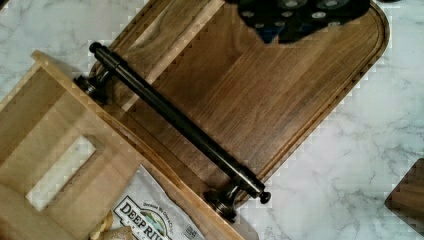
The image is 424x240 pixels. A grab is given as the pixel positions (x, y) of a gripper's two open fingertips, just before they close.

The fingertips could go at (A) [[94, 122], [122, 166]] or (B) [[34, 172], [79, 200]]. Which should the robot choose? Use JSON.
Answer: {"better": "B", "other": "slips"}

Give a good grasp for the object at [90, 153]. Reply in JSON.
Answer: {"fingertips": [[56, 148], [84, 193]]}

